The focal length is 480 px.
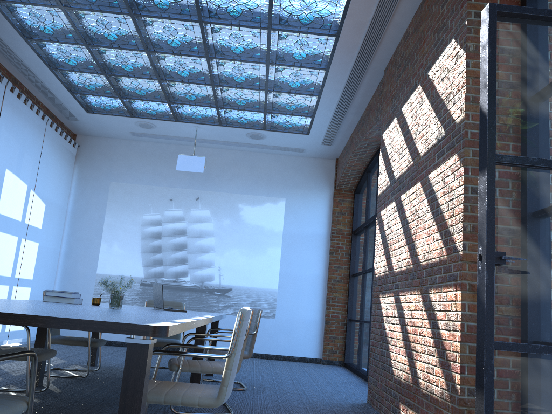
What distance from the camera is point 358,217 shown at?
30.4ft

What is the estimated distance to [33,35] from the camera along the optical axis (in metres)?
5.94

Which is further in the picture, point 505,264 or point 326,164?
point 326,164

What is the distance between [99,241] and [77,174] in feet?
4.64

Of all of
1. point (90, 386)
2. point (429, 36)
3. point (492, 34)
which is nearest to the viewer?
point (492, 34)

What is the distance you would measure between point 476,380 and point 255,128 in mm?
6843

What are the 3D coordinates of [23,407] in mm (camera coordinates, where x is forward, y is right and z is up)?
(2242, -1186, -853)

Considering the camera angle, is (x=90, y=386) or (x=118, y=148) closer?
(x=90, y=386)

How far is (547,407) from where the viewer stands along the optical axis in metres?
2.02

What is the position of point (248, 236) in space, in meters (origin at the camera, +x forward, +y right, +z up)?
(9.31, -0.54, -0.21)

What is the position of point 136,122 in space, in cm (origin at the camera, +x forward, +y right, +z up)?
(853, -249, 185)

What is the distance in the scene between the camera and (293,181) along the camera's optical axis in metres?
9.54

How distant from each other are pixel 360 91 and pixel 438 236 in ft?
11.8

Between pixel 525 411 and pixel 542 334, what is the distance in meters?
0.33

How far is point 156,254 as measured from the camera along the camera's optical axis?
361 inches

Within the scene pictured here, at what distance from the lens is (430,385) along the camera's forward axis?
350cm

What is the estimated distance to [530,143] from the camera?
2.21 meters

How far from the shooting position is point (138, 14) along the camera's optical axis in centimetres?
531

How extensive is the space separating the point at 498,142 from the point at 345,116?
547 centimetres

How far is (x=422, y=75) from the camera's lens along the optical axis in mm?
4412

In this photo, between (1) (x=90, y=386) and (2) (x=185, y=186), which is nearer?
(1) (x=90, y=386)

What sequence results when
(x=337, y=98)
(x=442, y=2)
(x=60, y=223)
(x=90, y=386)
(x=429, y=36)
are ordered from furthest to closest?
(x=60, y=223) > (x=337, y=98) > (x=90, y=386) > (x=429, y=36) > (x=442, y=2)

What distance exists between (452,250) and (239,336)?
1.62 m
